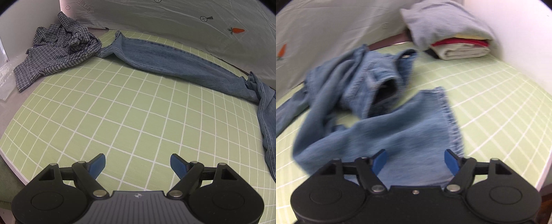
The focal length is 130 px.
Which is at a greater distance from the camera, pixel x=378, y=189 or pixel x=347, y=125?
pixel x=347, y=125

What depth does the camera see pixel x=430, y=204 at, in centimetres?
approximately 4.6 centimetres

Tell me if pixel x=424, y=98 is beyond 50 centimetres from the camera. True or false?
false

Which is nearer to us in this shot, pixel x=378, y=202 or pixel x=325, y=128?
pixel x=378, y=202

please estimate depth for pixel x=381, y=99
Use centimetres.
approximately 19.0 centimetres

